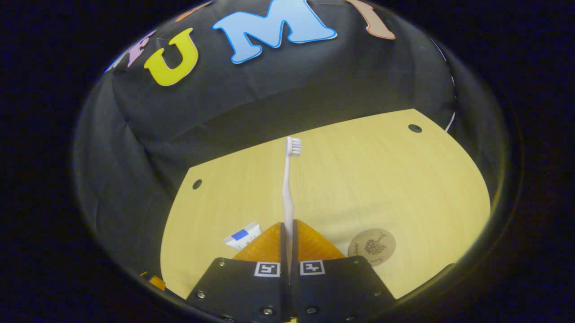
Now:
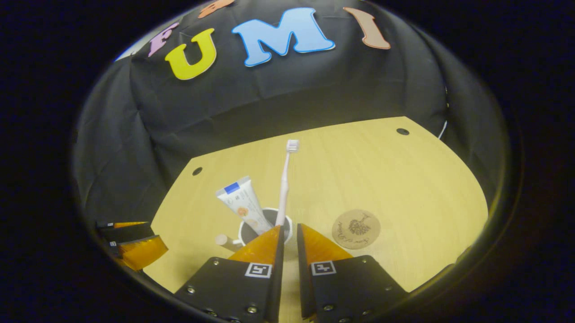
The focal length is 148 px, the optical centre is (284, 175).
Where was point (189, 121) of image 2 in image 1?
[181, 129]
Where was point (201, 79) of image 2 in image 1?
[185, 83]
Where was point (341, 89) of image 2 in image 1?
[345, 83]
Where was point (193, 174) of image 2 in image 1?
[193, 188]
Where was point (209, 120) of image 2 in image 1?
[201, 126]
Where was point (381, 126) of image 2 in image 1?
[389, 121]
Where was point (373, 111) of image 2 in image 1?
[380, 104]
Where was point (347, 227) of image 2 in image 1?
[363, 247]
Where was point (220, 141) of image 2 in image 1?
[217, 147]
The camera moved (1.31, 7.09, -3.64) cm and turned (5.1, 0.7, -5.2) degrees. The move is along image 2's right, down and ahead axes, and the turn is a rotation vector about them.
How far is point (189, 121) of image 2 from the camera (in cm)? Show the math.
Match in image 1: (181, 129)
Lens distortion: too large to triangulate
Estimated depth ≈ 58.3 cm
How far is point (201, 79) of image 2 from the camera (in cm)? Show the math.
Match in image 1: (185, 83)
Lens distortion: too large to triangulate
Estimated depth ≈ 42.2 cm
